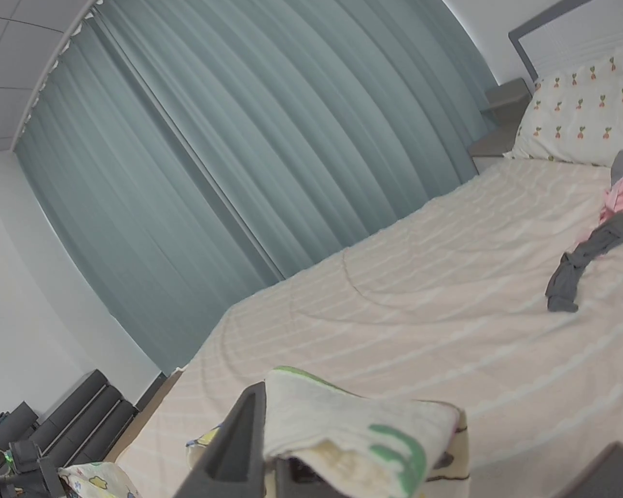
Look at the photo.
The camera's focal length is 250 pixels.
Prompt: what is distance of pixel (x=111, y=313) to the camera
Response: 180 centimetres

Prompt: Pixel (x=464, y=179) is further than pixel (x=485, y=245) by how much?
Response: 75 centimetres

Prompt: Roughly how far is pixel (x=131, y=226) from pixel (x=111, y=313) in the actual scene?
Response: 99 centimetres

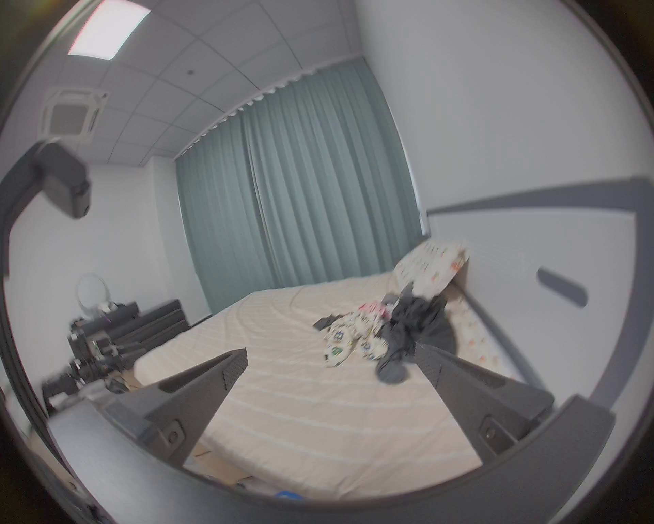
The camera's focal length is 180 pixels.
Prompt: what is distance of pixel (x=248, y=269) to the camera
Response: 226 centimetres

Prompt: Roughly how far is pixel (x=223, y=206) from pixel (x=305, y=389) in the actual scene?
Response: 245 centimetres

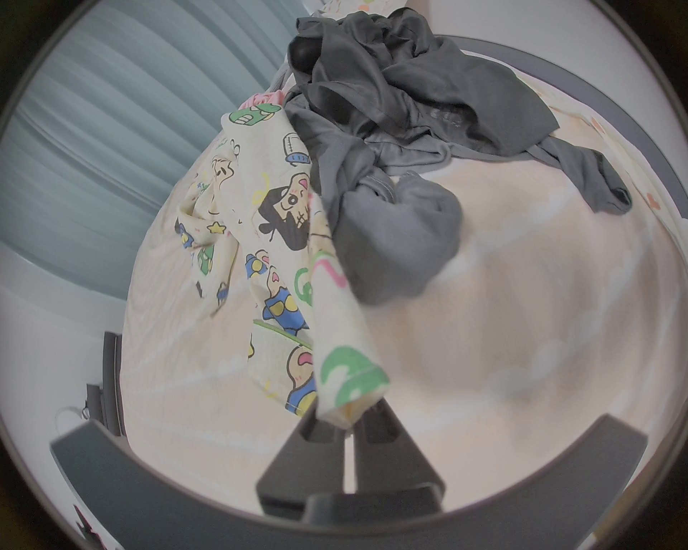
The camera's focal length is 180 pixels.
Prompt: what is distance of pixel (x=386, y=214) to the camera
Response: 10 centimetres

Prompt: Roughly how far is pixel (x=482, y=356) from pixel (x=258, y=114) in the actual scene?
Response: 22 centimetres

